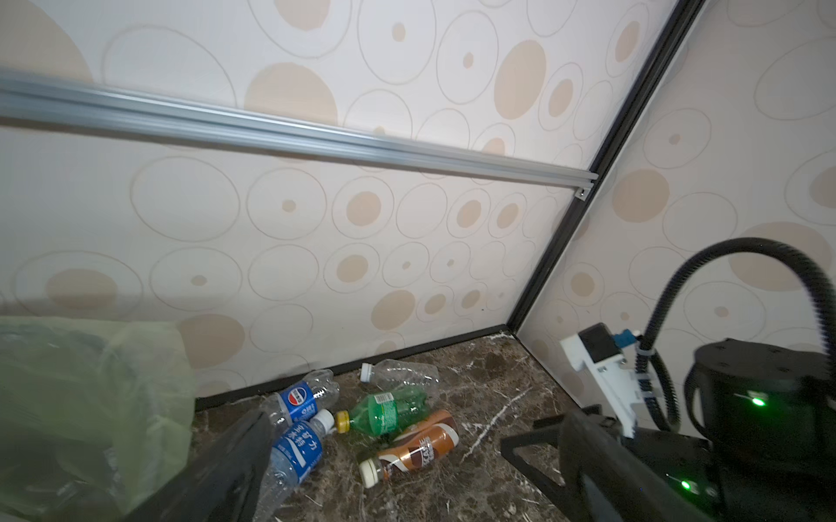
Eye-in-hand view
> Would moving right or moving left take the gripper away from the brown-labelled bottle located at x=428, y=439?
Left.
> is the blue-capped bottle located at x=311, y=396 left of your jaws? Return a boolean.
True
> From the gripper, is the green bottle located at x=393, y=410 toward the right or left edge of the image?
Left.
